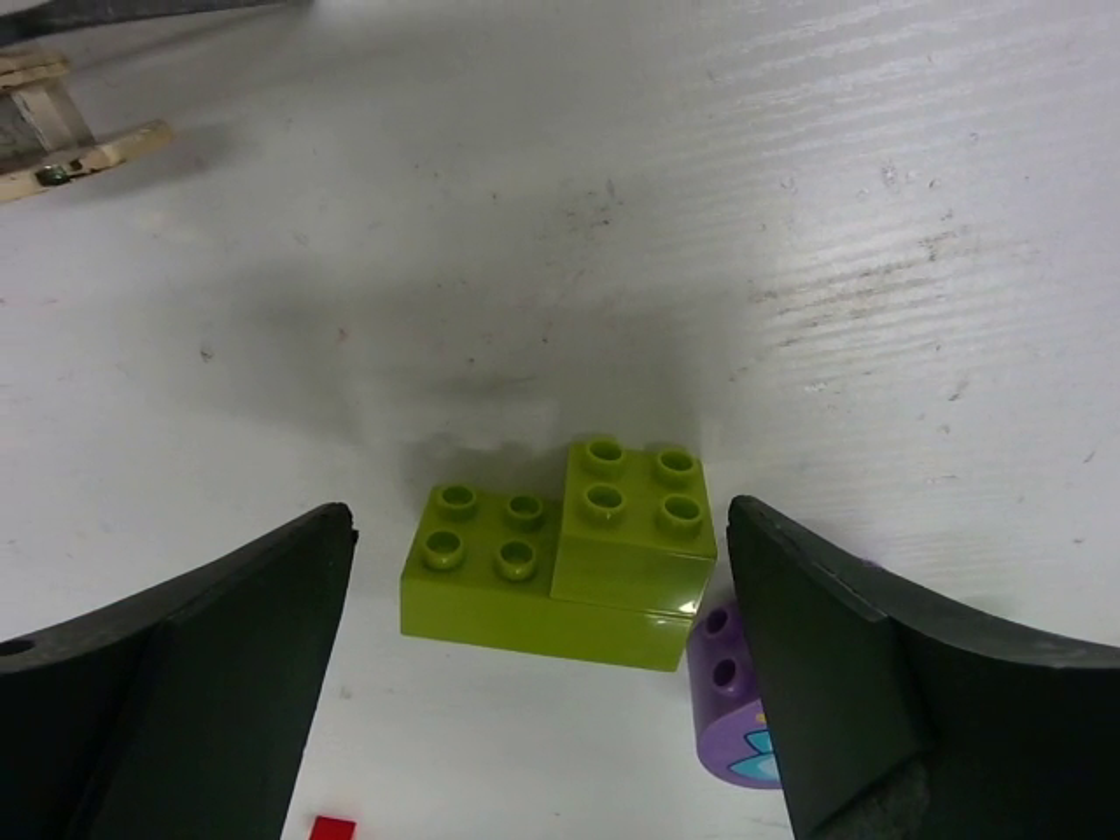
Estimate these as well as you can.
[request] How wide is the green brick at pixel (636, 529), so I know how far to open the claw?
[reply] 3.1 centimetres
[request] Estimate the distance from the camera to the green brick at pixel (636, 529).
[reply] 14.1 centimetres
